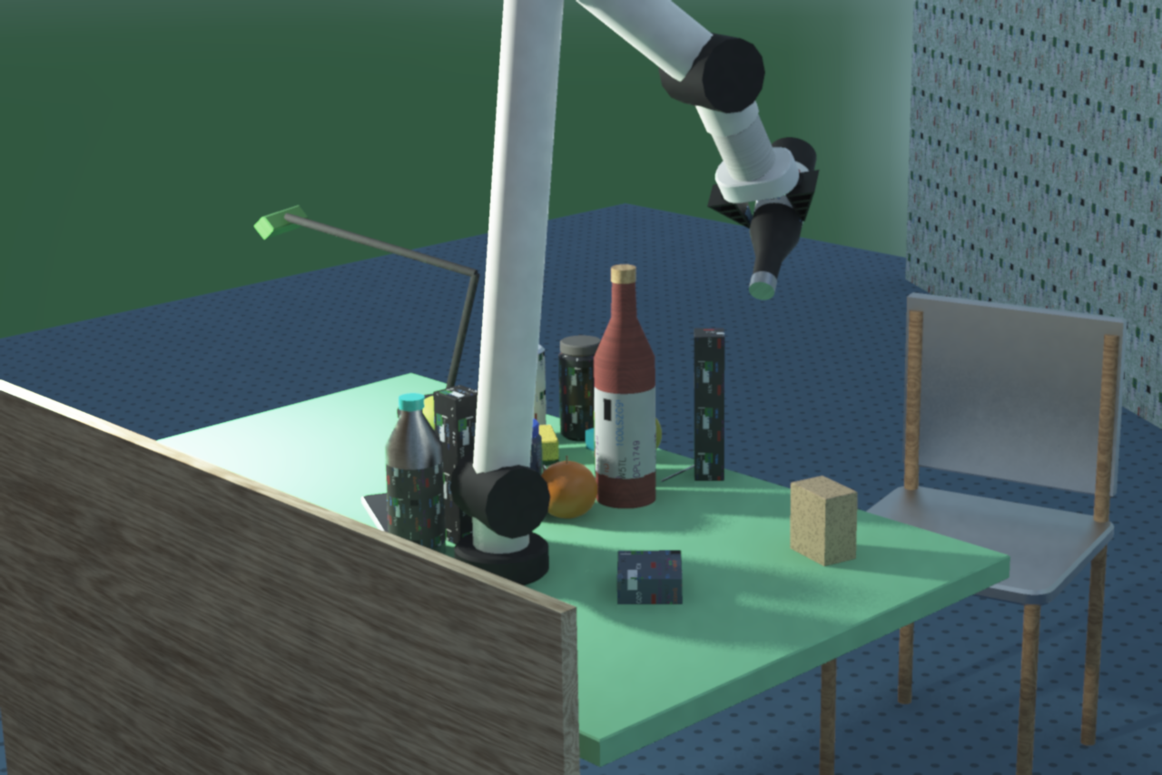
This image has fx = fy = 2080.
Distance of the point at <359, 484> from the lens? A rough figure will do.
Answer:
About 2.7 m
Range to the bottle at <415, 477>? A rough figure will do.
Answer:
About 2.4 m
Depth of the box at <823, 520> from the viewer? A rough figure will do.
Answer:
About 2.4 m
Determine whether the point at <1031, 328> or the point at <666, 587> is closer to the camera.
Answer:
The point at <666, 587>
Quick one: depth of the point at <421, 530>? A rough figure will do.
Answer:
About 2.4 m
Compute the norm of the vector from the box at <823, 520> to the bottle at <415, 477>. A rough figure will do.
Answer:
About 0.5 m
